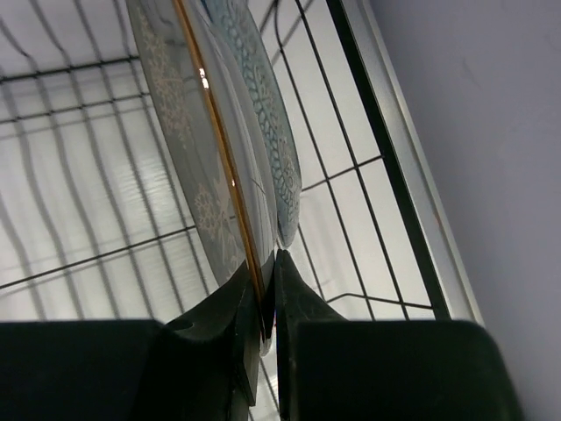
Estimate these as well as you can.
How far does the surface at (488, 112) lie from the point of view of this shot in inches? 14.1 inches
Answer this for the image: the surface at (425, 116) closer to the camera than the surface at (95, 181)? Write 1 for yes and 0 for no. 0
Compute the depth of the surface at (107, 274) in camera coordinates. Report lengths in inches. 12.4 inches
